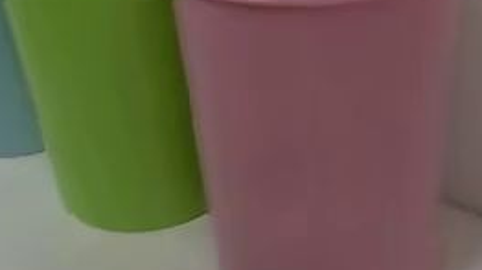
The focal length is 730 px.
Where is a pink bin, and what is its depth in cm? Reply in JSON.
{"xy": [319, 79], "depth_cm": 34.5}
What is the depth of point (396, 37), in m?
0.340
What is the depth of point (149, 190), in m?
0.516
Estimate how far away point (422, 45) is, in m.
0.353
